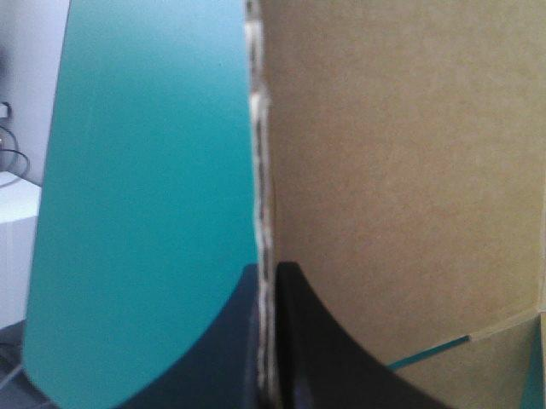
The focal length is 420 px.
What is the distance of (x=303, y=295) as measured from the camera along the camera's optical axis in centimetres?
9.6

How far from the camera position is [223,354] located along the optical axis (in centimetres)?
7.3

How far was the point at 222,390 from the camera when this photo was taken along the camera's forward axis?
0.204 ft

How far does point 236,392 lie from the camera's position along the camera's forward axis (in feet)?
0.201

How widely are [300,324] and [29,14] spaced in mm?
512

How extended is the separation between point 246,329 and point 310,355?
1.5 cm

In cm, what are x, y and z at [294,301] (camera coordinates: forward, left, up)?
(9.3, -0.6, -2.6)

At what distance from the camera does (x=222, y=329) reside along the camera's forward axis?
82 mm

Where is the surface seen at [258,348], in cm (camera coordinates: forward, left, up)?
(7.7, 0.2, -3.0)

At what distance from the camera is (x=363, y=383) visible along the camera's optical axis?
0.064 metres

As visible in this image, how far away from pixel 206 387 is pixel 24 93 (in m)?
0.531

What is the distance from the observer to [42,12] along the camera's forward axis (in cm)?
45.4

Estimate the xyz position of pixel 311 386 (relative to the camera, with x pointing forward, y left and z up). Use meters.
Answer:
(0.063, -0.006, -0.030)

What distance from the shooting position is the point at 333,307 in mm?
172

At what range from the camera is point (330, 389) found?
0.203ft

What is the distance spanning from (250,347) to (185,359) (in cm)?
1.1

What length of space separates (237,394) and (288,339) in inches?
0.93
